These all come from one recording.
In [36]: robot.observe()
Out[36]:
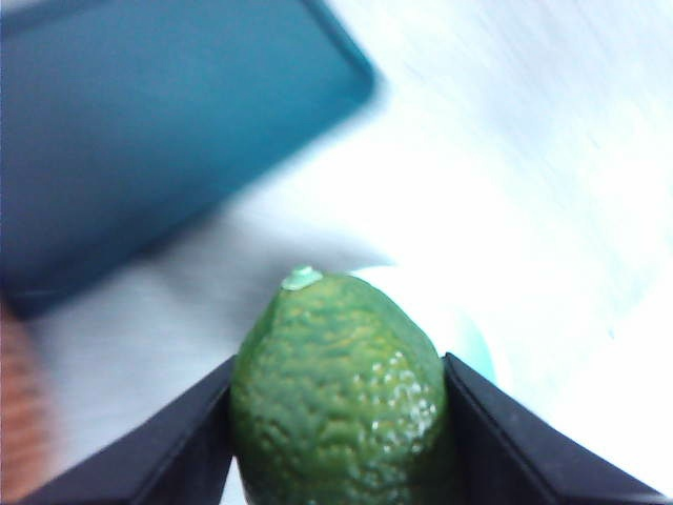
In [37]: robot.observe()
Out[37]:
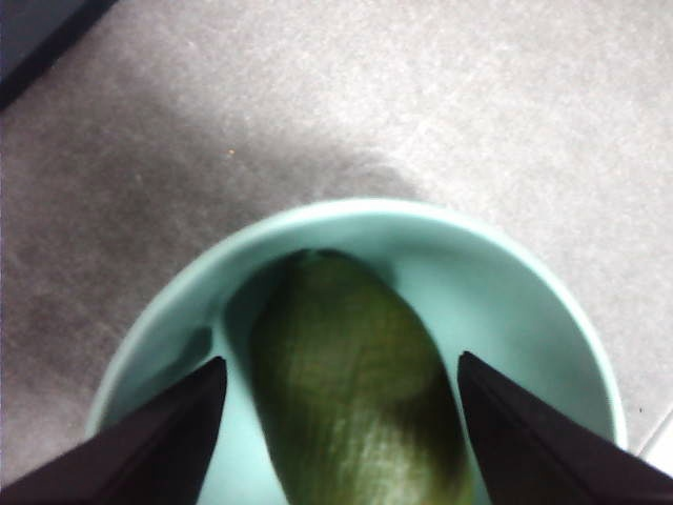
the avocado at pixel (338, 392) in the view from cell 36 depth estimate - 9.8 cm.
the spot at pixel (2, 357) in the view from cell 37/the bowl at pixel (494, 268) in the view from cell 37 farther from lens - The spot at pixel (2, 357) in the view from cell 37.
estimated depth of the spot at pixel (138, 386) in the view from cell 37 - 10.5 cm.
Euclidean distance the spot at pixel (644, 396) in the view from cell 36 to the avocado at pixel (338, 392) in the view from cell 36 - 34.4 cm.
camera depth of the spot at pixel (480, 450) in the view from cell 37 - 10.7 cm.
